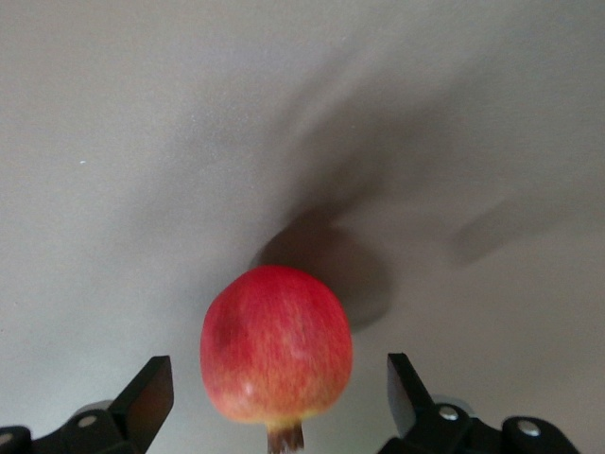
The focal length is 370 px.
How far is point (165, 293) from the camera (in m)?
0.24
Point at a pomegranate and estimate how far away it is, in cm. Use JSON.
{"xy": [276, 350], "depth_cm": 15.2}
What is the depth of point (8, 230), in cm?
23.4
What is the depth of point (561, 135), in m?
0.15
